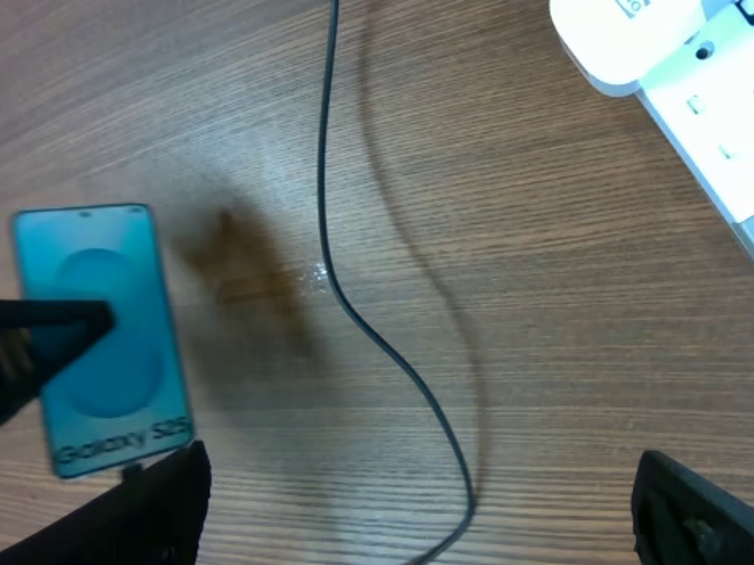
lateral offset of the phone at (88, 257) from the gripper fingers? Answer in a sentence.
With respect to the gripper tips, the lateral displacement of the phone is 7.3 in to the left.

What's the distance to the phone from the camera position? Answer in a sentence.
The phone sits 11.2 in from the camera.

